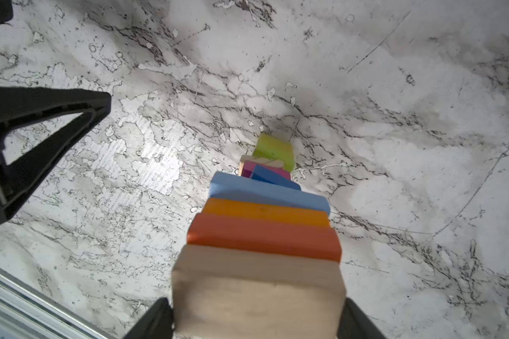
The camera is separated from the plain plank near (257,280) by 8.4 cm.
In the gripper frame, the vertical correction needed to align with the plain plank near (257,280) is 1.8 cm up.
